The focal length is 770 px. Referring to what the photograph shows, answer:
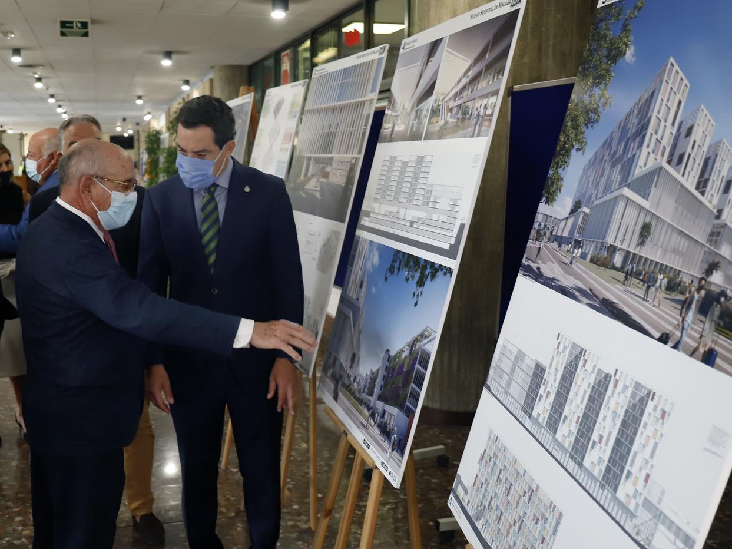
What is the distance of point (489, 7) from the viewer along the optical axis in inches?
83.9

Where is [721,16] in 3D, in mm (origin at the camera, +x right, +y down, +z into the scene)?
(518, -378, 1201)

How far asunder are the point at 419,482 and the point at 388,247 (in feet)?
6.74

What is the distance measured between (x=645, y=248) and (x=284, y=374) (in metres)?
1.58

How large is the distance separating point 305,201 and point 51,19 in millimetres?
6152

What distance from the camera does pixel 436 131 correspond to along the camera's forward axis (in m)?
2.26

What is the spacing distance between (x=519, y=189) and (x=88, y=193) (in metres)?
2.19

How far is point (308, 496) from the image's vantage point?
3.86 meters

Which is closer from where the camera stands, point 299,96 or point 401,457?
point 401,457

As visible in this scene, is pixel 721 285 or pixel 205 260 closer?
pixel 721 285

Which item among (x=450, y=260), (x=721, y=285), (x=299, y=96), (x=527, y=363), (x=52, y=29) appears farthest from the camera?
(x=52, y=29)

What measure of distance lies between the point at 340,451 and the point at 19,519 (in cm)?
179

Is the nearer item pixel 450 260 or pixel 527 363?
pixel 527 363

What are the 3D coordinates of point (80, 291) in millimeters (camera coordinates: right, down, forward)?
(-769, 47, 2022)

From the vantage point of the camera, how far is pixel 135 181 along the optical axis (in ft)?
7.45

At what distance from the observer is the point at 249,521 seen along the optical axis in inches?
108

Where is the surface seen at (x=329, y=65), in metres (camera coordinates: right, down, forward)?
(-0.17, -0.93, 3.45)

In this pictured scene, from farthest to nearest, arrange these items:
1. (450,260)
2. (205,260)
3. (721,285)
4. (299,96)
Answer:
(299,96) > (205,260) > (450,260) > (721,285)

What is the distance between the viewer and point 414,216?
2.27 metres

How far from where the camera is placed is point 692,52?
1256 millimetres

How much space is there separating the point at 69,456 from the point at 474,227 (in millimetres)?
3283

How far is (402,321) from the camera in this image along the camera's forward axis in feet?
7.33

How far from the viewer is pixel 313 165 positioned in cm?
341
